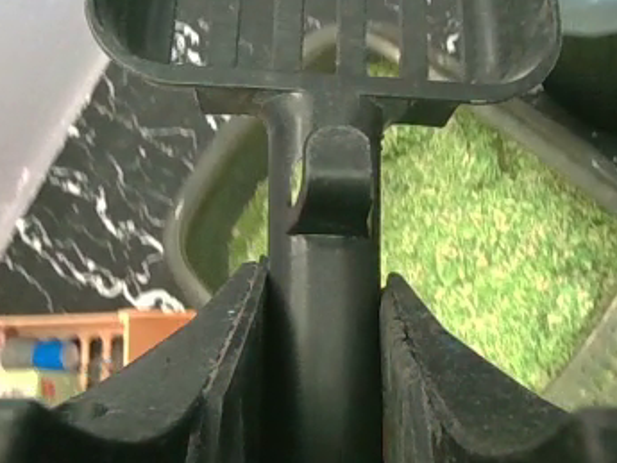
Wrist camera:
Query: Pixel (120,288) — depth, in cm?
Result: ~63.3 cm
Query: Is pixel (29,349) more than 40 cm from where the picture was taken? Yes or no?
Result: yes
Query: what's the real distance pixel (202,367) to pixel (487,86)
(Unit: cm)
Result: ~8.2 cm
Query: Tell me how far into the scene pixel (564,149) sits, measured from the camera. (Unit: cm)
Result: ~42.1 cm
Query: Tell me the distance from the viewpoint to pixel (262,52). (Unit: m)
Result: ~0.162 m
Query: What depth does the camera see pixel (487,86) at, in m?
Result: ~0.139 m
